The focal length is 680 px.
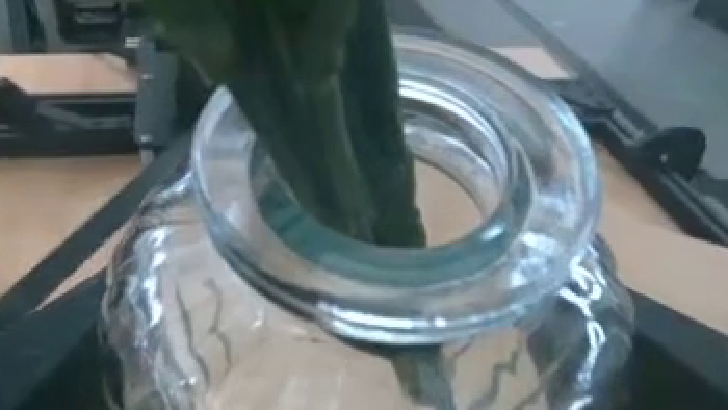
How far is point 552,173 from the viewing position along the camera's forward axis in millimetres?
81

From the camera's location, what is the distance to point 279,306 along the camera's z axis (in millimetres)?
73

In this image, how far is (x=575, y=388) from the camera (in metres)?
0.078

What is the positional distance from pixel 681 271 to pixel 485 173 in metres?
0.248

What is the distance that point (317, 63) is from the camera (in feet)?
0.190

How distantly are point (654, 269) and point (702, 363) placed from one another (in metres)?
0.235

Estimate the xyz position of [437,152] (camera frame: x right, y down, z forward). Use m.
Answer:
(0.009, -0.007, 0.085)

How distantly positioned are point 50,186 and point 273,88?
1.622 feet

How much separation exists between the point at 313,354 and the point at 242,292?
0.010m

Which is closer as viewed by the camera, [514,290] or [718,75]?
[514,290]

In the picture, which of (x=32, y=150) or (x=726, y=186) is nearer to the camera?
(x=32, y=150)

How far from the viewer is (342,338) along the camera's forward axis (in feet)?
0.239

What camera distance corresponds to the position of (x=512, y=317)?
0.074m

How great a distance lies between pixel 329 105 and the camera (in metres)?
0.062

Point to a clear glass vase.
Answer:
[360, 329]

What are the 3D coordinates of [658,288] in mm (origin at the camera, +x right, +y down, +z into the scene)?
(116, 33, 288)

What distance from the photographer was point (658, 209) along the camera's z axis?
59.3 cm

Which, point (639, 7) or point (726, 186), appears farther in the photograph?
point (639, 7)
